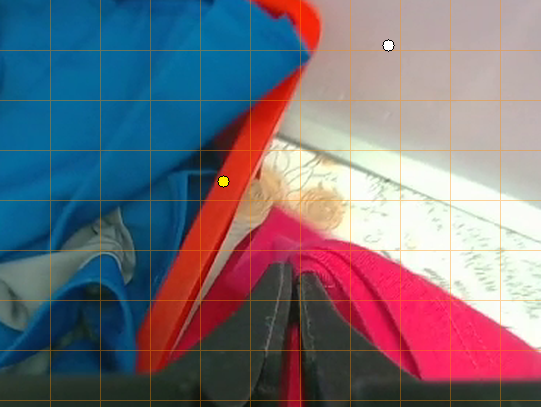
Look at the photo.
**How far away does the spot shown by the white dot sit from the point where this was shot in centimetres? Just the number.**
29.9

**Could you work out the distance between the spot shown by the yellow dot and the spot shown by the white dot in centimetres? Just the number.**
11.8

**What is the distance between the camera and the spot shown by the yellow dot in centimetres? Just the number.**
25.6

